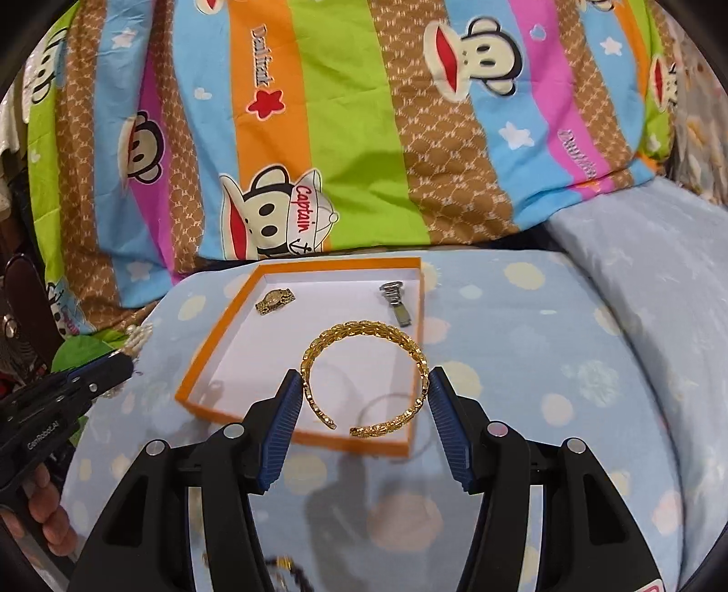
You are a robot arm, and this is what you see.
> what depth is the striped cartoon-monkey quilt @ 364,114 at
I need it in m. No need to be exact. Format: JSON
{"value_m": 0.38}
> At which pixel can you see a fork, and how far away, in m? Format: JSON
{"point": null, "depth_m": null}
> Is the light blue spotted cushion @ 546,364 more than 0.1 m from where the picture was taken? Format: JSON
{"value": true}
> Is the box @ 200,360 farther from the camera than the spot at 319,262? Format: JSON
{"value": false}
